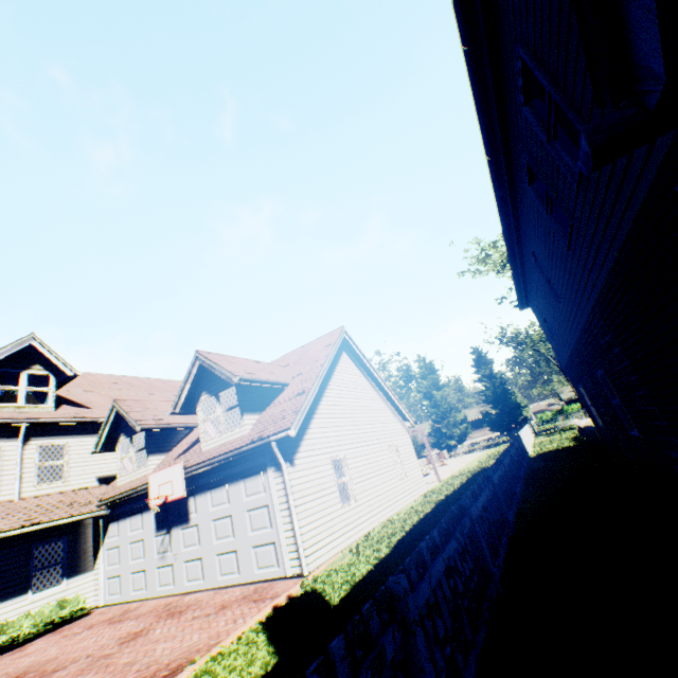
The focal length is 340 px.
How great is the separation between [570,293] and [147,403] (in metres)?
15.3

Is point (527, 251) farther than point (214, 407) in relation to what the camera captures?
No

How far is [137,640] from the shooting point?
7520mm

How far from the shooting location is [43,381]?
14.9 meters

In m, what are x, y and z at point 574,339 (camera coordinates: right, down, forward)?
(6.50, 0.01, 9.34)

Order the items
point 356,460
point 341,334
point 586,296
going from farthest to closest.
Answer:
1. point 341,334
2. point 356,460
3. point 586,296

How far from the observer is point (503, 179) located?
736 centimetres

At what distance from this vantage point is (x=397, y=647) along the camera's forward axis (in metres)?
2.27

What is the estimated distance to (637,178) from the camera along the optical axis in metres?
3.08

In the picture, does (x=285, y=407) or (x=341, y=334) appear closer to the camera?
(x=285, y=407)

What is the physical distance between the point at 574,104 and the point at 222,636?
31.5 feet

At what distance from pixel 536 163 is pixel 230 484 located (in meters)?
10.8

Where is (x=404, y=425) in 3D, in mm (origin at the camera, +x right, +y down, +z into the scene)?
(3453, 4576, 17969)

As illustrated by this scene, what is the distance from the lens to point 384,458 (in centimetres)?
1434

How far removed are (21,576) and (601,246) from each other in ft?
58.9

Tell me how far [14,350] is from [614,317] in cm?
1878

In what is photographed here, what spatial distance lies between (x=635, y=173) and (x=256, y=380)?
9.79 m

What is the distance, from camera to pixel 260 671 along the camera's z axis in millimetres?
4422

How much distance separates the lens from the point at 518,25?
3.90m

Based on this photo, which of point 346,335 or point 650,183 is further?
point 346,335

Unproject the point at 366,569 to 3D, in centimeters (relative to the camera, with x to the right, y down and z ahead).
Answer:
(56, 478, 703)

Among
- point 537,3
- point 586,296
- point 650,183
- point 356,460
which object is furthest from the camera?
point 356,460

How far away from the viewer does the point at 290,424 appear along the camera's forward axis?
30.4 feet
